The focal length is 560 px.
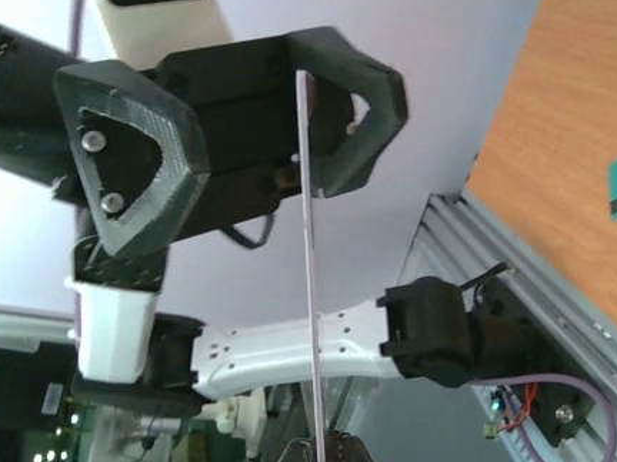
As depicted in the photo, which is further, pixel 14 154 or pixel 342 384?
pixel 342 384

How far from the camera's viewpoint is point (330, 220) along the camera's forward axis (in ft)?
2.626

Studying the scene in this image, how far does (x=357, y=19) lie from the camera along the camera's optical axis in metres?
0.689

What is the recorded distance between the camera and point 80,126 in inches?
7.39

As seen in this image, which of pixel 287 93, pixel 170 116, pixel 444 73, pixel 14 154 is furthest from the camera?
pixel 444 73

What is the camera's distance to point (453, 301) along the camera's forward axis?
486 millimetres

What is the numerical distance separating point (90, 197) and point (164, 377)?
0.368 m

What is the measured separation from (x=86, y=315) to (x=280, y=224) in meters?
0.398

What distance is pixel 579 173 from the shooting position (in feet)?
1.713

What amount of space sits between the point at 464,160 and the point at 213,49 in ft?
2.059

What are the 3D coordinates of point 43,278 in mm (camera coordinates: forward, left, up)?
(764, 359, -66)

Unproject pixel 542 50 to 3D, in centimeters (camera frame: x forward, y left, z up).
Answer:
(61.6, -25.5, 19.7)

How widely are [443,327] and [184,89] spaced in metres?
0.327

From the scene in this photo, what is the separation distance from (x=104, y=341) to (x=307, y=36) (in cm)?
32.2

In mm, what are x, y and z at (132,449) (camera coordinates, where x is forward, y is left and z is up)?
(936, 299, -372)

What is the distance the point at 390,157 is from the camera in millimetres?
773

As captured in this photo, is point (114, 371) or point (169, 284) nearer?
point (114, 371)

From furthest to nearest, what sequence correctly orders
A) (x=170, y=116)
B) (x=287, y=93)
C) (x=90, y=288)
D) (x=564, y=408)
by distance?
(x=564, y=408) > (x=90, y=288) > (x=287, y=93) > (x=170, y=116)

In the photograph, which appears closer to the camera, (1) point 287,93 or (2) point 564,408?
(1) point 287,93

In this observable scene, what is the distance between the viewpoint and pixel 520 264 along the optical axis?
583mm

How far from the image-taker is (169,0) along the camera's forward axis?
0.220 metres

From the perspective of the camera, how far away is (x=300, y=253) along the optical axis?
2.670 ft

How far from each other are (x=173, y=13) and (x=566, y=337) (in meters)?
0.432
